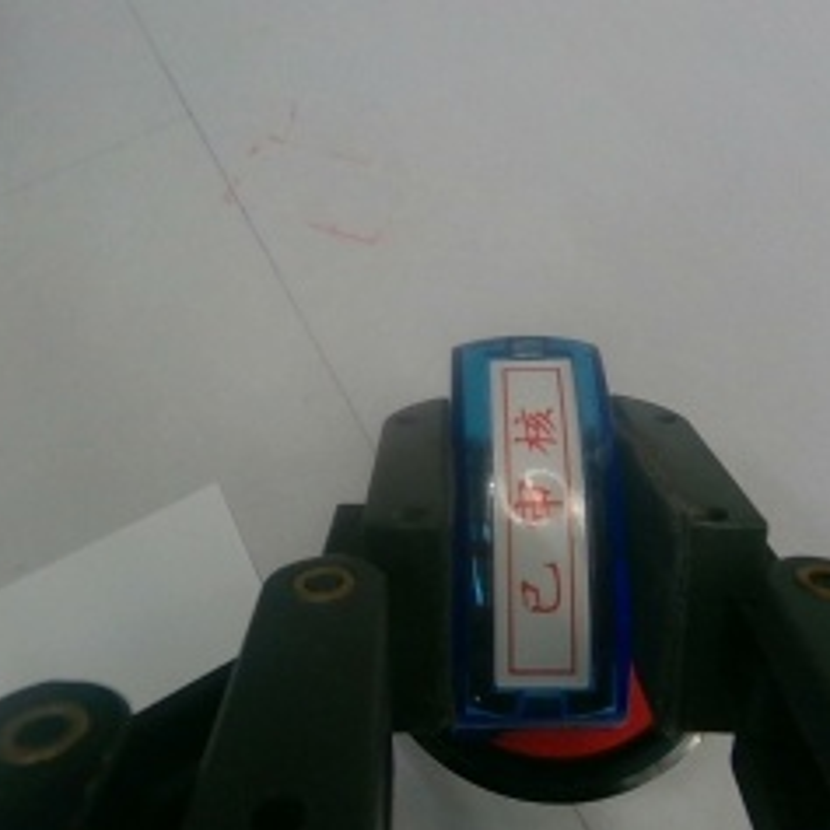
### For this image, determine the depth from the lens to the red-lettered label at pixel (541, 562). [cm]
roughly 8.6 cm

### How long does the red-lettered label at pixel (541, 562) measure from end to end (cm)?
roughly 3.9 cm

